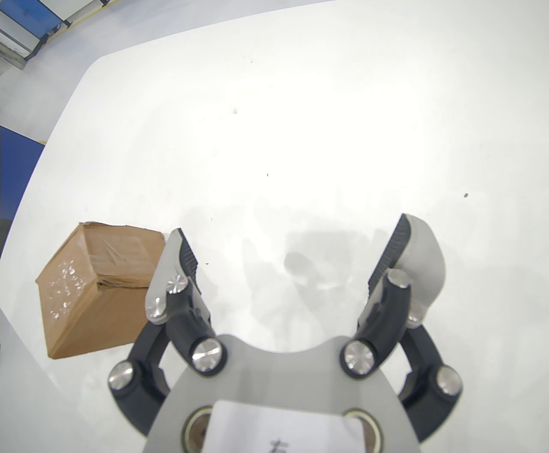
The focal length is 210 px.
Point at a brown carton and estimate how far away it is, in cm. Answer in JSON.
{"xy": [92, 287], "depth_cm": 13.9}
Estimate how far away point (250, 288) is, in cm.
19.0
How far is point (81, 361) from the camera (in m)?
0.235
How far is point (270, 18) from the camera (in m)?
0.290
